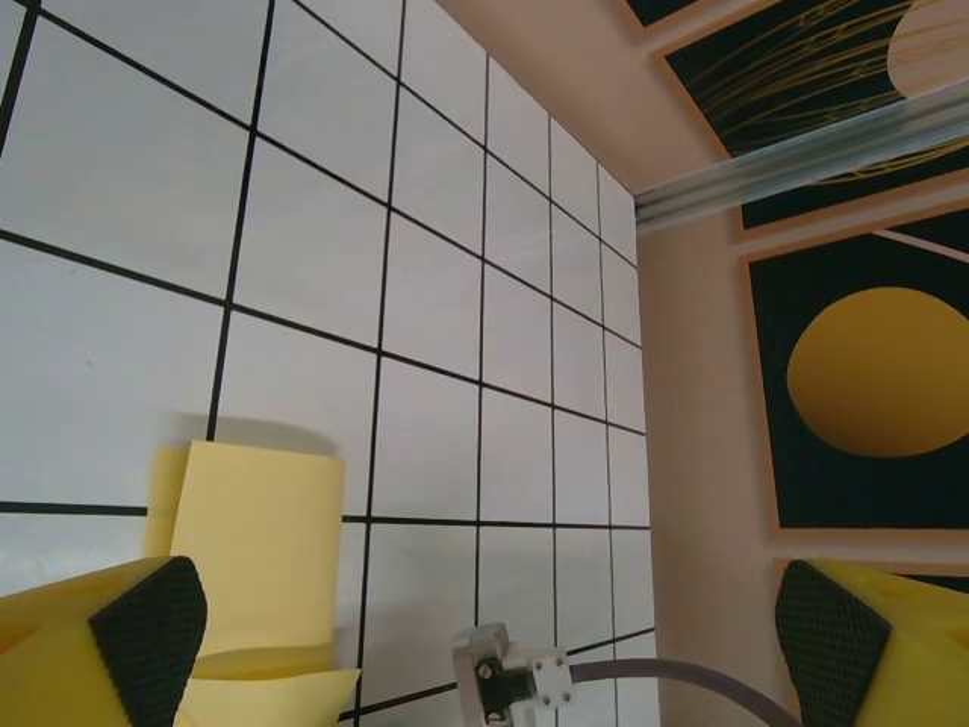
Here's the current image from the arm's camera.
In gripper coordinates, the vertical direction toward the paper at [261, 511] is down.
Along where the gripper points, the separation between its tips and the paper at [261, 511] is 16.0 cm.
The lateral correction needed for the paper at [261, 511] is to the left.
